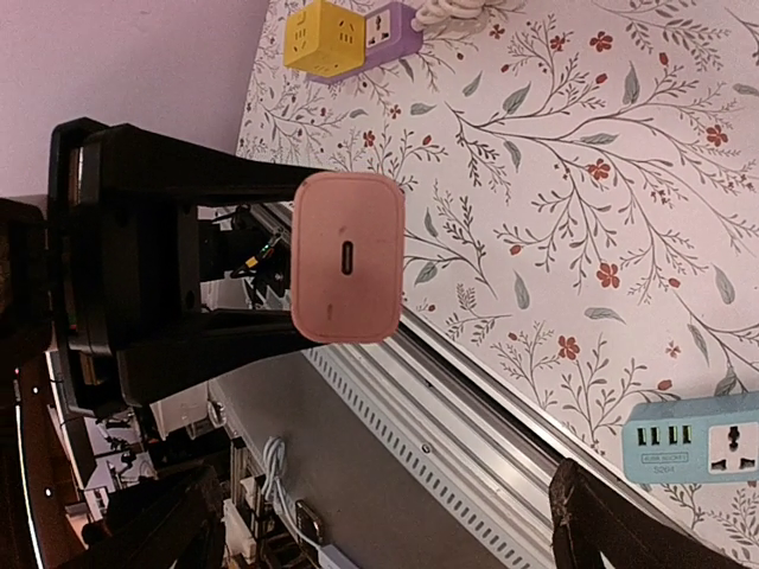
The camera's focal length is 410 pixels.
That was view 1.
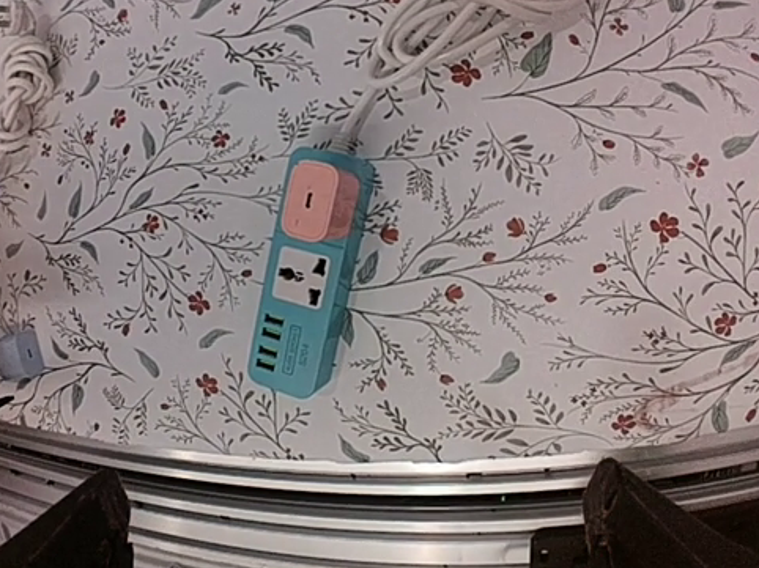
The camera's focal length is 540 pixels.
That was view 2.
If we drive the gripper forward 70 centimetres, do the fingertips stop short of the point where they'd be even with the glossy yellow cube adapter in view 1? nope
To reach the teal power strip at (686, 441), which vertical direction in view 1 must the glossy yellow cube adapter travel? down
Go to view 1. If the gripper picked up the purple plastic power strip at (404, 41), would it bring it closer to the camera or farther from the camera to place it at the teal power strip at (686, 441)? closer
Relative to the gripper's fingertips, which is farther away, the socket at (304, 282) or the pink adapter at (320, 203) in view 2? the socket
